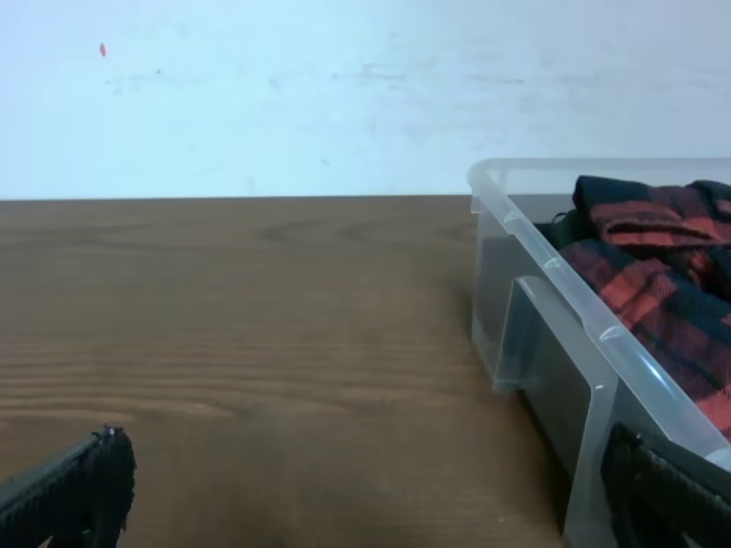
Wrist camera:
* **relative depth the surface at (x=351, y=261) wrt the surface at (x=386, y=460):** 8 inches
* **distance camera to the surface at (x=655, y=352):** 8 inches
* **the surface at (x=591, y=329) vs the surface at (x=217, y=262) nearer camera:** the surface at (x=591, y=329)
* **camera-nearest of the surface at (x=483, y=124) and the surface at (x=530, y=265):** the surface at (x=530, y=265)
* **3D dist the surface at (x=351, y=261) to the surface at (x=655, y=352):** 12 inches
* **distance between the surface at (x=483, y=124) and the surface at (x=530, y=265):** 16 inches
